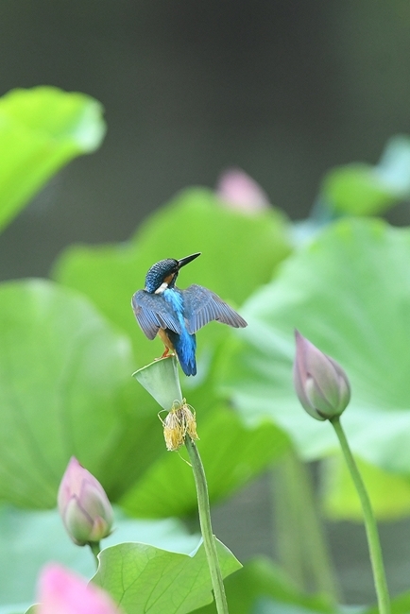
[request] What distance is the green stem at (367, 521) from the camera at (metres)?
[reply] 1.45 m
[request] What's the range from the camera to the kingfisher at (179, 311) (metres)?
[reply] 1.32 m
